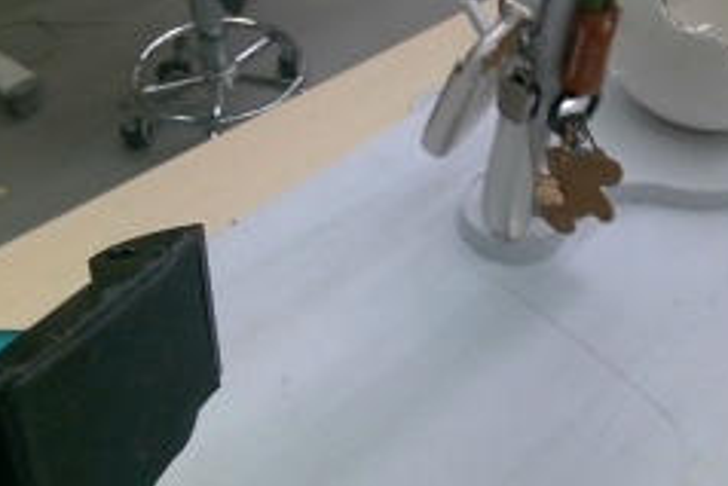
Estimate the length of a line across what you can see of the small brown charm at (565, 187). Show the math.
Real size ~ 3.1 cm
Edges: (541, 182), (606, 197)
Size in the image = sqrt((606 - 541)**2 + (197 - 182)**2) = 67 px
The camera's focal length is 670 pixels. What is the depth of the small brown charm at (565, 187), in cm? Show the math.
Distance from the camera = focal length * real size / size in the image = 670 * 3.1 / 67 = 31.0 cm
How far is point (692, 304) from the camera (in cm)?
33.0
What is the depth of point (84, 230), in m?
0.355
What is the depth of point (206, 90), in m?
1.318
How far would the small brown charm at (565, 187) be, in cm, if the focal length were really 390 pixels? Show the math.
Distance from the camera = focal length * real size / size in the image = 390 * 3.1 / 67 = 18.0 cm
